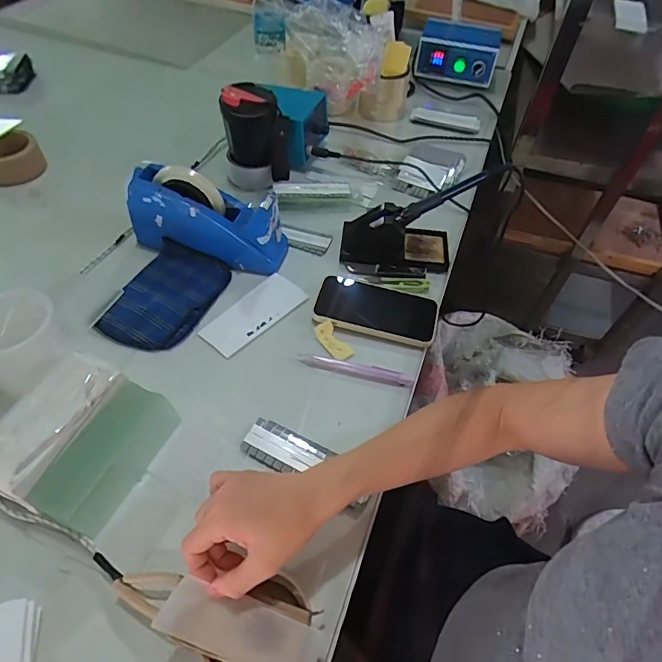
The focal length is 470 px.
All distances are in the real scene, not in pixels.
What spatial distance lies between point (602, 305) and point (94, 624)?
5.222 ft

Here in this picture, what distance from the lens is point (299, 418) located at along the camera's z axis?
53.1 centimetres

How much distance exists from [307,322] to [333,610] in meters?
0.327

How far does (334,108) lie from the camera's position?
0.921 metres

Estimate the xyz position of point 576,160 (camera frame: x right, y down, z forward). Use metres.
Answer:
(0.622, -0.431, 1.167)

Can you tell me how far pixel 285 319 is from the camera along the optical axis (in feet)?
2.020

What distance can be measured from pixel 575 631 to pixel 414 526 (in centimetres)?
29.2

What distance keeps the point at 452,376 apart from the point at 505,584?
2.175 ft

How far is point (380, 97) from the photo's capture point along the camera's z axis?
0.881m

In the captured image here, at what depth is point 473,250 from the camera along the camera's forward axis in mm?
1395

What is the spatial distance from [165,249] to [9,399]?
0.271 m

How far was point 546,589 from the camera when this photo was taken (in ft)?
0.973

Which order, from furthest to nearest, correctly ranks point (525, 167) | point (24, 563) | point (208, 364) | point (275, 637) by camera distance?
point (525, 167), point (208, 364), point (24, 563), point (275, 637)

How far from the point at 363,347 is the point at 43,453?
36.0cm

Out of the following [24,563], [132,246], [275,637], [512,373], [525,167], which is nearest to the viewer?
[275,637]

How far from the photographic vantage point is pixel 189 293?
0.637m

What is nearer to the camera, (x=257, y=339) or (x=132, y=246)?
(x=257, y=339)

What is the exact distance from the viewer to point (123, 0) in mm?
1282

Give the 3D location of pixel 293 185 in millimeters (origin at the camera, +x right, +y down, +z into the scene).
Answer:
(-61, -239, 768)

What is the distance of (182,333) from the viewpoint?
59.5cm

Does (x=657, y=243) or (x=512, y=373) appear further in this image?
(x=657, y=243)

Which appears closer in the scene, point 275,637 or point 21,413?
point 275,637

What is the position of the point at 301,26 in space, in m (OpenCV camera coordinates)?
(-0.052, -0.529, 0.809)
